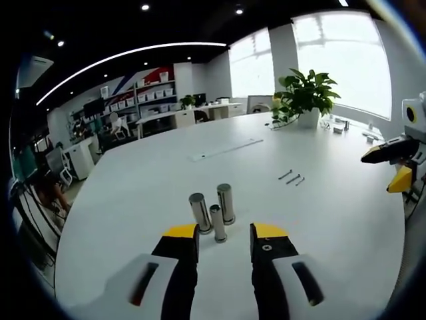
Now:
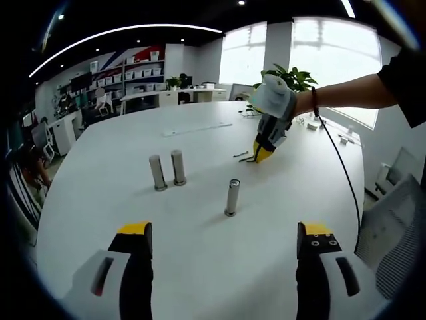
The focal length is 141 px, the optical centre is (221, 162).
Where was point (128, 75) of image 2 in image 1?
[141, 97]
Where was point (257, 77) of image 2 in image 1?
[270, 85]
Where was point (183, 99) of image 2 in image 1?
[200, 117]
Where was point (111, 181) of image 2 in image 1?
[138, 222]
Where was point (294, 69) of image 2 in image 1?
[311, 71]
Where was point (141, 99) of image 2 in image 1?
[157, 120]
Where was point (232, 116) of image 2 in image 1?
[259, 130]
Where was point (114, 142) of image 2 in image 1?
[136, 170]
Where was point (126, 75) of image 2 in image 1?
[139, 98]
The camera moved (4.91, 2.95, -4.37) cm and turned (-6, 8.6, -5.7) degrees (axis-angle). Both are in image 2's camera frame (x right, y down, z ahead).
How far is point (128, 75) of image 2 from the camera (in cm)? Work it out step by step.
In image 1: (141, 97)
Lens distortion: too large to triangulate
Depth by eye ~ 339.3 cm
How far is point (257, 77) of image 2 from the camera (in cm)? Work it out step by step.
In image 1: (270, 85)
Lens distortion: too large to triangulate
Depth by eye ~ 284.7 cm
